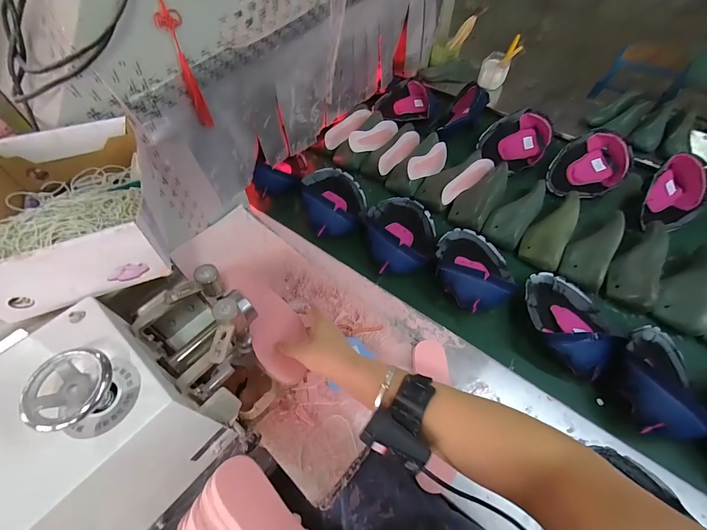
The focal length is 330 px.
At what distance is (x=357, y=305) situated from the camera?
26.12 inches

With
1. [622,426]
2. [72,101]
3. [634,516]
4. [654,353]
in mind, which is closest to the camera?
[634,516]

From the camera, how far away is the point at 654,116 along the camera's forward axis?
38.04 inches

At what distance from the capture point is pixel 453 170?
891 mm

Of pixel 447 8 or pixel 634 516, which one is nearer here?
pixel 634 516

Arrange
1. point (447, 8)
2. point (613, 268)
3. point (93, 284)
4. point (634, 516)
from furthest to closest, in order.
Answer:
point (447, 8) → point (613, 268) → point (93, 284) → point (634, 516)

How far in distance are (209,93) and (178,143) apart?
0.11 metres

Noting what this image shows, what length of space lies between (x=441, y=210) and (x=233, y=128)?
1.689 ft

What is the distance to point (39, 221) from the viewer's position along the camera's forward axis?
0.36 meters

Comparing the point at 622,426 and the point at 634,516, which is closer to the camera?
the point at 634,516

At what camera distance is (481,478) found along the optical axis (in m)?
0.33

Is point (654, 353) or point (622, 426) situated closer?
point (622, 426)

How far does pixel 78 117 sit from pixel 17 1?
0.531 feet

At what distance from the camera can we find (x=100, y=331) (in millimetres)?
349

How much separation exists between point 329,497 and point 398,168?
73.0cm

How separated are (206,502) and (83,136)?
49.2cm

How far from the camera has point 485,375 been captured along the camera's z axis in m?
0.61

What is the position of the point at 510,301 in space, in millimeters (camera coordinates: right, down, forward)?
(322, 74, 682)

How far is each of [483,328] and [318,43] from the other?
73.1 centimetres

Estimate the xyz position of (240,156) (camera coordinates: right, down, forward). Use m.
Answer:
(-0.254, -0.245, 0.751)

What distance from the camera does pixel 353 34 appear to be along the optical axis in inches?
33.53

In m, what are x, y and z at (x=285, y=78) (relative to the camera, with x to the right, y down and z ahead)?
(-0.150, -0.414, 0.740)

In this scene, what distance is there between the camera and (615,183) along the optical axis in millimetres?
891
